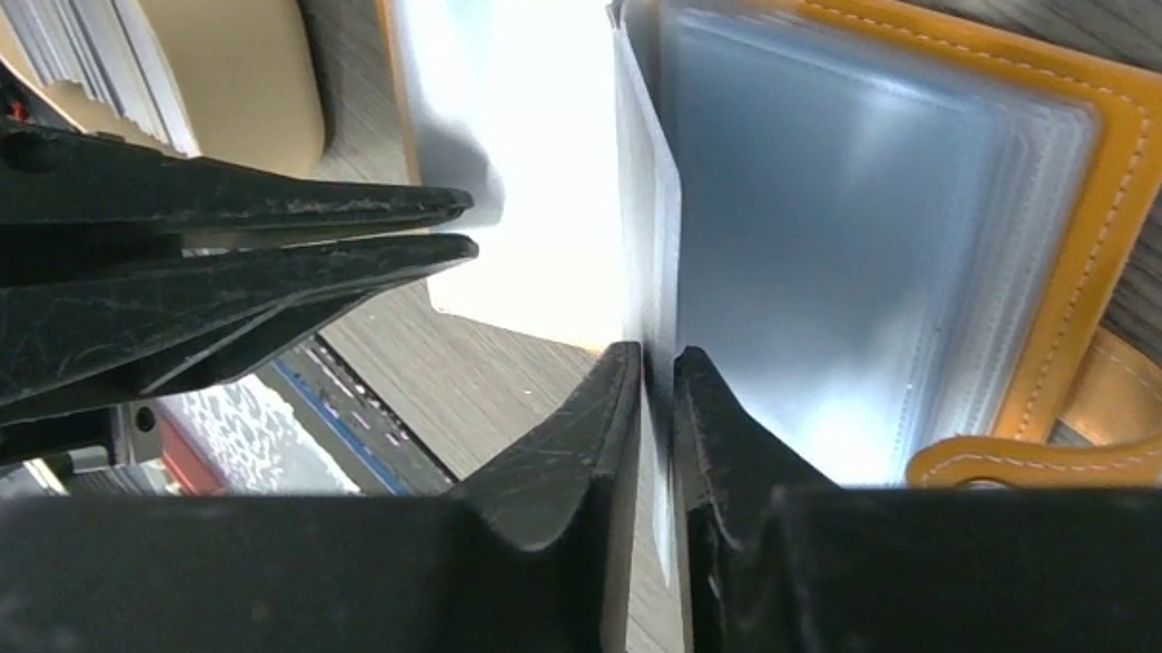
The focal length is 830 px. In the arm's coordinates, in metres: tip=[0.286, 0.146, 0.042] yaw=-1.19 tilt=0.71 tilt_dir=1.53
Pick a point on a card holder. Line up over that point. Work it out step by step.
Card holder: at (1079, 377)
Spot straight below the gripper: (717, 306)
Error right in the image ≈ 0.064 m
Error up in the image ≈ 0.009 m, after correcting for the viewing angle (in raw pixels, the point is below the landing spot)
Image right, in the arm's axes = (cos(yaw), sin(yaw)) = (cos(-1.19), sin(-1.19)) = (0.372, -0.928)
Image up, in the arm's axes = (-sin(yaw), cos(yaw)) = (0.928, 0.372)
Move = error right · image right + error up · image up = 0.064 · (0.372, -0.928) + 0.009 · (0.928, 0.372) = (0.032, -0.056) m
New position = tip + move = (0.286, 0.146) + (0.032, -0.056) = (0.318, 0.090) m
Length of the move = √(0.032² + (-0.056)²) = 0.064 m
Lined up already (within 0.02 m)? 0.064 ≥ 0.02, so no
